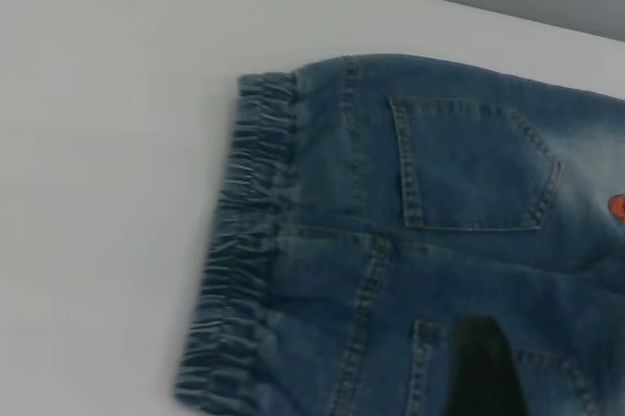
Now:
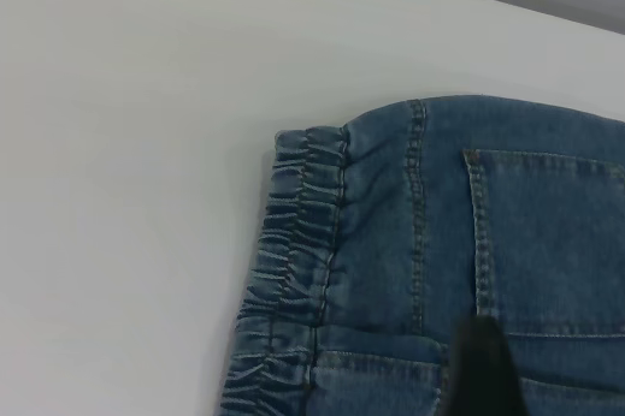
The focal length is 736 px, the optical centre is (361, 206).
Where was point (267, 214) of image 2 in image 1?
[234, 137]
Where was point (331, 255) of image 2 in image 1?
[286, 166]
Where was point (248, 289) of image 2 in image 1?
[221, 191]
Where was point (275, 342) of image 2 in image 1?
[245, 224]
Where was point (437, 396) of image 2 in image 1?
[373, 257]
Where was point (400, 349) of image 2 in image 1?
[343, 228]
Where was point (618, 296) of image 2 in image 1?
[516, 200]
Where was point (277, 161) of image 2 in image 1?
[240, 96]
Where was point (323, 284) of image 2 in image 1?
[281, 186]
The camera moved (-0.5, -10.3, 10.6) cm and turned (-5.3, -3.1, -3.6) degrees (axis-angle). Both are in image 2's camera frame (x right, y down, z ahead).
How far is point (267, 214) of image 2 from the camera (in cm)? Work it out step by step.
Same point in image 1: (234, 137)
Lens distortion: small
With the camera's turn undone = (234, 137) rotated by (5.3, 3.1, 3.6) degrees = (280, 62)
Shift in y = 62 − 214 = -152 px
Pixels from centre = 62 − 206 = -144 px
Depth = (focal length × move down − pixels from centre × move ahead) / shift = (736 × (-10.3) − (-144) × 10.6) / (-152) = (-7580.8 − (-1526.4)) / (-152) = -6054.4 / (-152) = 39.8 cm
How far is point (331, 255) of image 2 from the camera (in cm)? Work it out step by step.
Same point in image 1: (286, 166)
Lens distortion: small
With the camera's turn undone = (286, 166) rotated by (5.3, 3.1, 3.6) degrees = (330, 94)
Shift in y = 94 − 255 = -161 px
Pixels from centre = 94 − 206 = -112 px
Depth = (focal length × move down − pixels from centre × move ahead) / shift = (736 × (-10.3) − (-112) × 10.6) / (-161) = (-7580.8 − (-1187.2)) / (-161) = -6393.6 / (-161) = 39.7 cm
